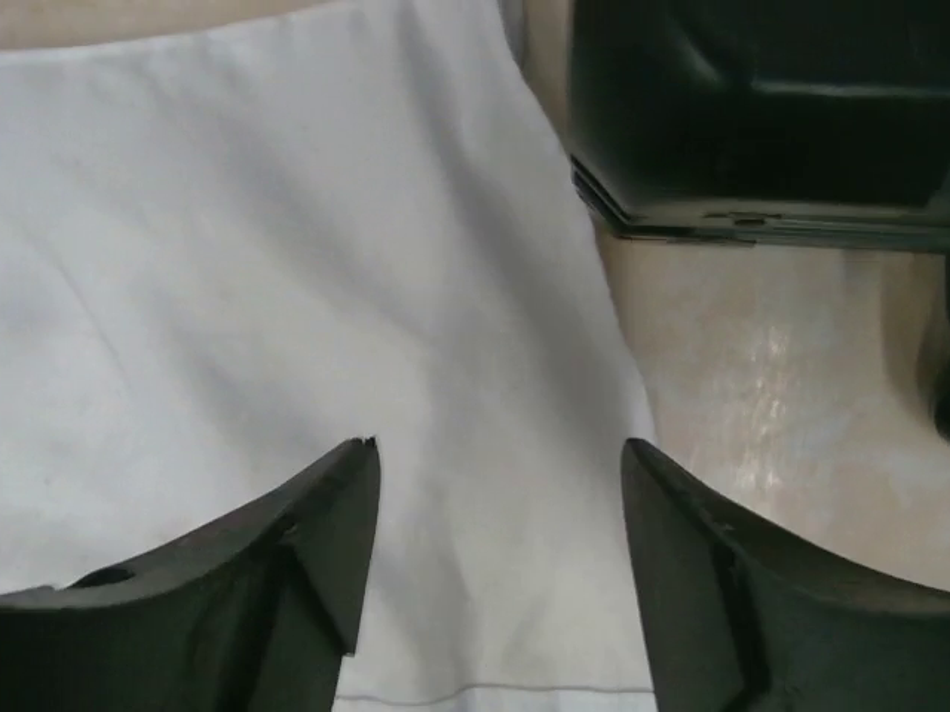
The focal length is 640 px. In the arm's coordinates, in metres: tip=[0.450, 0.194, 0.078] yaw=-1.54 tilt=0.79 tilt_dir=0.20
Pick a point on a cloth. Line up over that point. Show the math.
Cloth: pixel (242, 260)
Going straight down, the gripper lands at: (527, 409)
Error right in the picture ≈ -0.094 m
Error up in the picture ≈ 0.047 m
Picture right, in the arm's axes = (cos(yaw), sin(yaw)) = (cos(-1.54), sin(-1.54)) = (0.031, -1.000)
Picture up, in the arm's axes = (-sin(yaw), cos(yaw)) = (1.000, 0.031)
Move = error right * picture right + error up * picture up = -0.094 * (0.031, -1.000) + 0.047 * (1.000, 0.031) = (0.044, 0.095) m
Target = tip + move = (0.450, 0.194) + (0.044, 0.095) = (0.494, 0.289) m
Distance to move = sqrt(0.044^2 + 0.095^2) = 0.105 m
Lined up before the move (within 0.02 m)? 0.105 >= 0.02, so no
